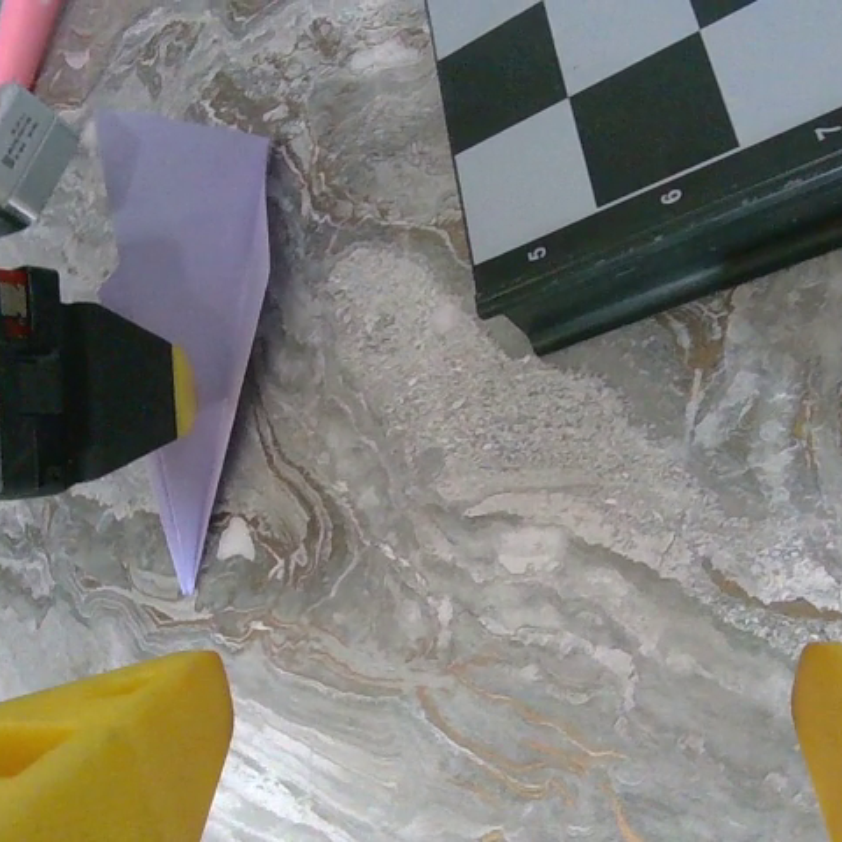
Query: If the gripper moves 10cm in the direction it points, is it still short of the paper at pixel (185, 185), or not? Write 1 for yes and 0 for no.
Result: 1
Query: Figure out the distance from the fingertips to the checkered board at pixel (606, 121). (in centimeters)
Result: 16.0
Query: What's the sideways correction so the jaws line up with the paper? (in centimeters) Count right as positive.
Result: -14.6
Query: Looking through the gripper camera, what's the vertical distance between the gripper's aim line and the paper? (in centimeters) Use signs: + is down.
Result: -3.7
